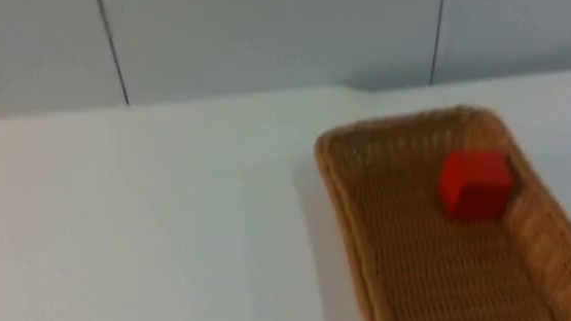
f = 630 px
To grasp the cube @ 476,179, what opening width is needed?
The real-world width of the cube @ 476,179 is close to 72 mm.
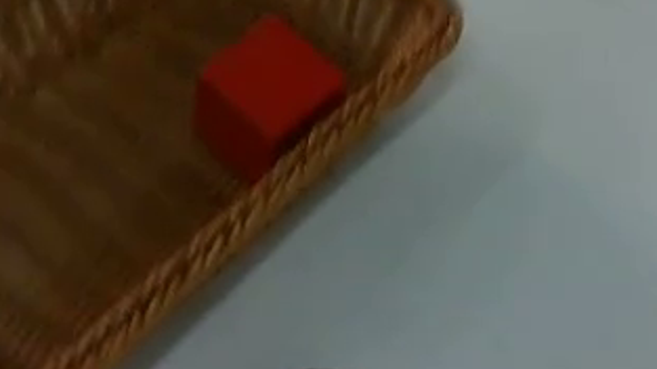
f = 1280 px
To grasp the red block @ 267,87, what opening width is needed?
The real-world width of the red block @ 267,87 is close to 68 mm.
